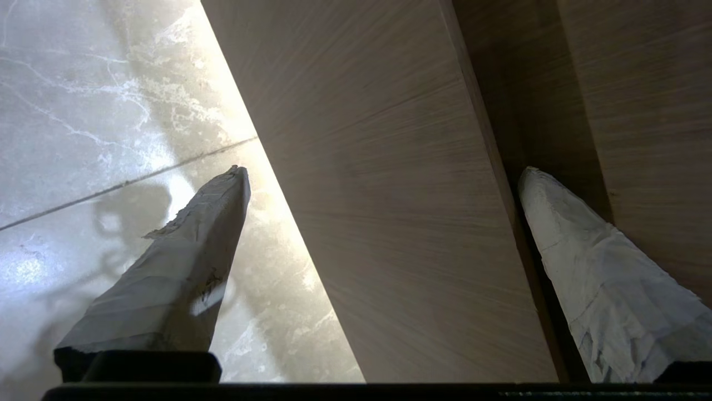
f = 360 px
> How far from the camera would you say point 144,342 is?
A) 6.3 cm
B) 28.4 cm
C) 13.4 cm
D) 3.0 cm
A)
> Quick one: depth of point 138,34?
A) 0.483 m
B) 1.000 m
A)
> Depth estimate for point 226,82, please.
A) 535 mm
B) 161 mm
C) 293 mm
A)
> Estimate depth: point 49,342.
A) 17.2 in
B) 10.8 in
A)
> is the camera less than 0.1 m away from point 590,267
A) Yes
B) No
A)
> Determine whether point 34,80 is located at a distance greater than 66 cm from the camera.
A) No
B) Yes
A)
